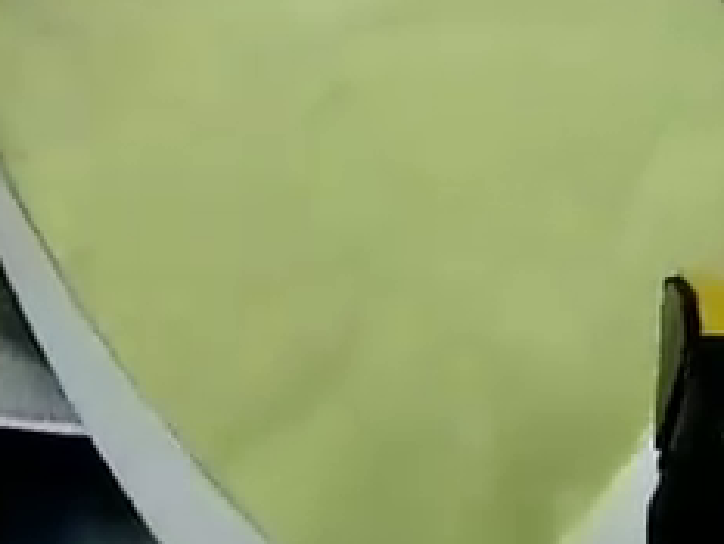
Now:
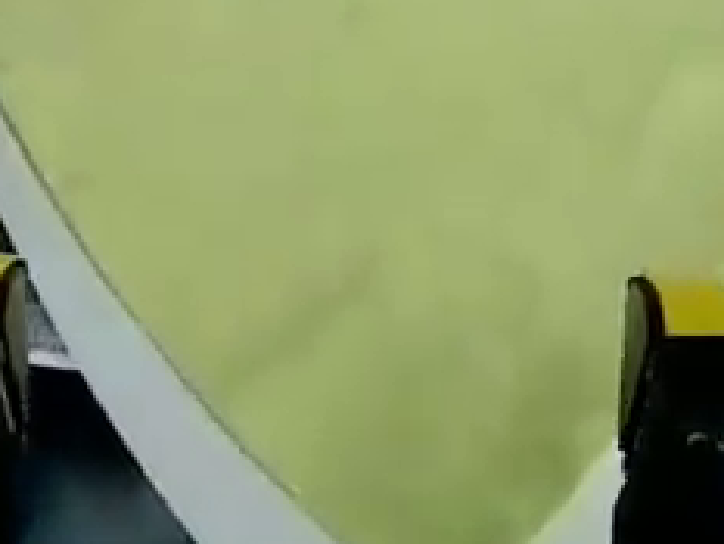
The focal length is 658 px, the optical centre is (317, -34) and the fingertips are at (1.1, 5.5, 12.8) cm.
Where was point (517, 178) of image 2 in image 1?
[505, 253]
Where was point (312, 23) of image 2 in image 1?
[307, 103]
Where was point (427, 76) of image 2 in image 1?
[418, 153]
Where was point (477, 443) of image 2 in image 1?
[462, 509]
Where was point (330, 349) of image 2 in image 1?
[323, 420]
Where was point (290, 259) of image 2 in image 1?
[285, 334]
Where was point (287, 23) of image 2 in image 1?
[283, 103]
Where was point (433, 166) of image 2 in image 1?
[424, 242]
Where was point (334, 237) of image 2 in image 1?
[326, 308]
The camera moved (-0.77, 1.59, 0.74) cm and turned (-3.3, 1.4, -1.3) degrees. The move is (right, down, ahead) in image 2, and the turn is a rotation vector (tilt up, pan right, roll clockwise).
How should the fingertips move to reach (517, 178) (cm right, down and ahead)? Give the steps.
In image 1: (505, 253)
Lens distortion: large, but it mostly cancels out here
Without the rotation = (505, 253) rotated by (3.3, -1.4, 1.3) degrees = (478, 211)
Shift in x = 478 - 517 = -39 px
Pixels from centre = 478 - 317 = 161 px
Depth = (focal length * move right - pixels from centre * move ahead) / shift = (658 * (-0.77) - 161 * 0.74) / (-39) = (-506.66 - 119.14) / (-39) = -625.8 / (-39) = 16.0 cm
Right of the camera ~ 5.3 cm
Down from the camera ~ 5.6 cm
Offset = (right, down, depth) - fingertips = (5.3, 5.6, 16.0) - (1.1, 5.5, 12.8) = (4.2, 0.1, 3.2) cm
Would the fingertips close on that exact spot? no
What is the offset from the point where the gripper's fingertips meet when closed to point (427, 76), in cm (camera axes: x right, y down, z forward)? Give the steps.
In image 1: (418, 153)
Lens distortion: too large to triangulate
Depth ~ 19.1 cm
Right of the camera = (x - centre x) * depth / focal length = (427 - 317) * 19.1 / 658 = 3.2 cm
Down from the camera = (y - centre y) * depth / focal length = (76 - (-34)) * 19.1 / 658 = 3.2 cm
Offset = (right, down, depth) - fingertips = (3.2, 3.2, 19.1) - (1.1, 5.5, 12.8) = (2.1, -2.3, 6.3) cm
Would the fingertips close on that exact spot? no
